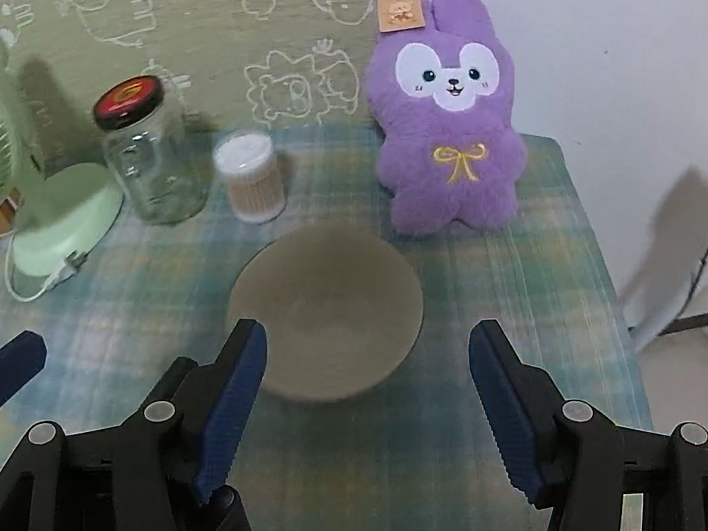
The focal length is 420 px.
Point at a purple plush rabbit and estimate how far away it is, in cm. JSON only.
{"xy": [448, 123], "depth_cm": 33.1}
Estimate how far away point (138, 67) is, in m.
0.412
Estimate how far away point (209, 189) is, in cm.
43.7
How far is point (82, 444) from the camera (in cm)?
6.4
